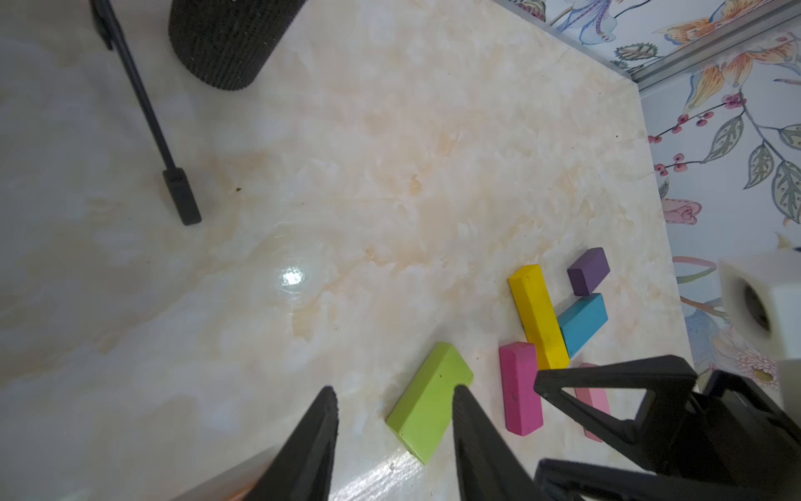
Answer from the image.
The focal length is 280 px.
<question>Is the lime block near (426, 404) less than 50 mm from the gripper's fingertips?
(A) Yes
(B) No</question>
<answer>B</answer>
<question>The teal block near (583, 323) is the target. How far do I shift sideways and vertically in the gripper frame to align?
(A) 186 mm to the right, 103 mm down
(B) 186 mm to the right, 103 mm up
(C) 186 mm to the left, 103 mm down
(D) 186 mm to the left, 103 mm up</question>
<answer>A</answer>
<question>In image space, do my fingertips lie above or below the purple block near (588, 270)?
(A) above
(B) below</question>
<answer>B</answer>
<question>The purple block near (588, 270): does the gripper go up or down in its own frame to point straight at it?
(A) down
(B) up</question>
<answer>A</answer>
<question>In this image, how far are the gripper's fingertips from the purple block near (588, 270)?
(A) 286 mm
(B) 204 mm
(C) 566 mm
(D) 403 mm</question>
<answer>A</answer>
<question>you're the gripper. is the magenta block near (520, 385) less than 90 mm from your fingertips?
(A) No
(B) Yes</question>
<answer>A</answer>
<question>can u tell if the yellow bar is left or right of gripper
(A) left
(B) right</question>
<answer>B</answer>
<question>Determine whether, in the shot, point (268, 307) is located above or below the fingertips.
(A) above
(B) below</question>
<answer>A</answer>
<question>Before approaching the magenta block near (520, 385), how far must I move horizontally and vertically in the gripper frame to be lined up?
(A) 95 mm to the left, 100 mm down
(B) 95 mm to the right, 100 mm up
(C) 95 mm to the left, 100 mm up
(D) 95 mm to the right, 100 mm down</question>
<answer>D</answer>
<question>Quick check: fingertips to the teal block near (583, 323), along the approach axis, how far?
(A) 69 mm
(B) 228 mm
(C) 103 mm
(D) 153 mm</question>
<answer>D</answer>
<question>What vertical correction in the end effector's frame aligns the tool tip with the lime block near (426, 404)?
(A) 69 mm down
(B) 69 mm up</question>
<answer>A</answer>
